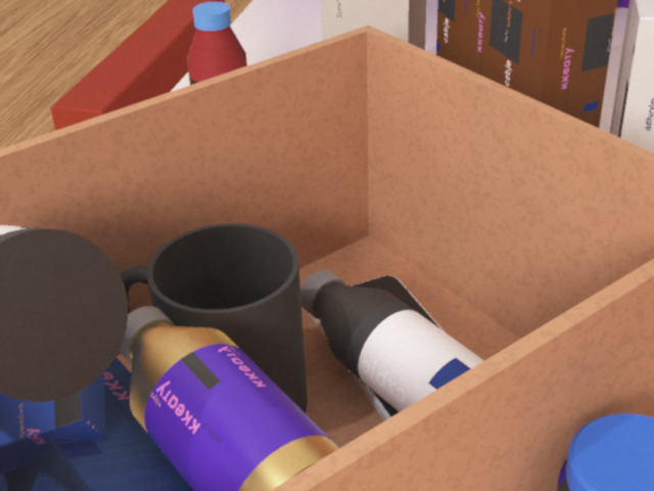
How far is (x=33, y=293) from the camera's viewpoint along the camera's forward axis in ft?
1.211

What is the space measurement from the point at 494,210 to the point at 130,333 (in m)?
0.250

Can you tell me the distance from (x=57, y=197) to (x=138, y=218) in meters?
0.058

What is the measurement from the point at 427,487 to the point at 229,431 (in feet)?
0.299

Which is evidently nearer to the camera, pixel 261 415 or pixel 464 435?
pixel 464 435

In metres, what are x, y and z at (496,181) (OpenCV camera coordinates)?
(0.106, -0.040, 0.599)

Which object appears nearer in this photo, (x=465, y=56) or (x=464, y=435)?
(x=464, y=435)

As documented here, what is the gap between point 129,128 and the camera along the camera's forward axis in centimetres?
56.5

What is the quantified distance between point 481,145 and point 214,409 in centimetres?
26.4

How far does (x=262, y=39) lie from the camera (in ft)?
3.519

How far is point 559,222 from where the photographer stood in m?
0.567

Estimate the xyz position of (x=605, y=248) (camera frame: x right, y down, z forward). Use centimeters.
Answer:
(15.8, 0.1, 54.5)

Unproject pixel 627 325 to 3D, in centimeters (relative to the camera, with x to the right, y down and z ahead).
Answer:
(13.2, 3.5, 42.2)

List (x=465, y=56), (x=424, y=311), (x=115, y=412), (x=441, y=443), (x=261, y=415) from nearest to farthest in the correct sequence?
(x=441, y=443) → (x=261, y=415) → (x=115, y=412) → (x=424, y=311) → (x=465, y=56)

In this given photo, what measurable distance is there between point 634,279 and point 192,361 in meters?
0.201

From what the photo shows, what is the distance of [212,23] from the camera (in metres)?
0.772

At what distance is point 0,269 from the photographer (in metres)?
0.362

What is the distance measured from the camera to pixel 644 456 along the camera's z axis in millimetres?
399

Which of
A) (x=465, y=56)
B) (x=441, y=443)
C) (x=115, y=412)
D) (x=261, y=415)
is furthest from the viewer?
(x=465, y=56)

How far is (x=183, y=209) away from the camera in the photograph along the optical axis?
618 mm

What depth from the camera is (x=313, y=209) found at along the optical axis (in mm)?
692
